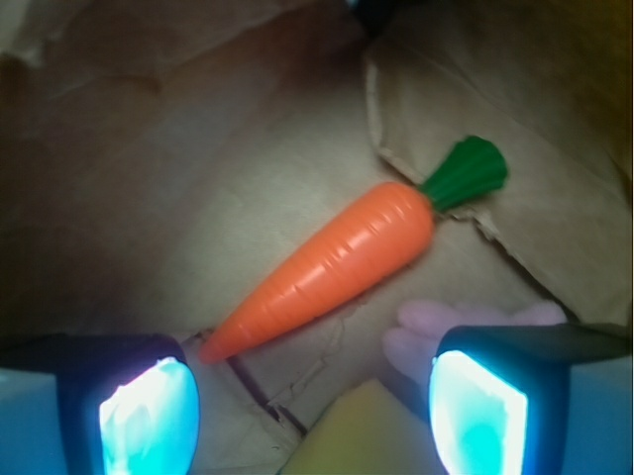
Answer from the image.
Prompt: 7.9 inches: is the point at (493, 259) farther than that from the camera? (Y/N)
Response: N

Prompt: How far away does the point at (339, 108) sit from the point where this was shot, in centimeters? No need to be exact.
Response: About 13 centimeters.

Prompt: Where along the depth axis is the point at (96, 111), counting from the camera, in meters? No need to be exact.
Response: Close to 0.09 meters.

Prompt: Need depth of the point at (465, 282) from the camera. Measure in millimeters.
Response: About 123 millimeters.

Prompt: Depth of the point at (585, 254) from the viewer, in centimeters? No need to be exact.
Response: The point at (585, 254) sits about 12 centimeters away.

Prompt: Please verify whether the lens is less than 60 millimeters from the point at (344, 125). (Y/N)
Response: N

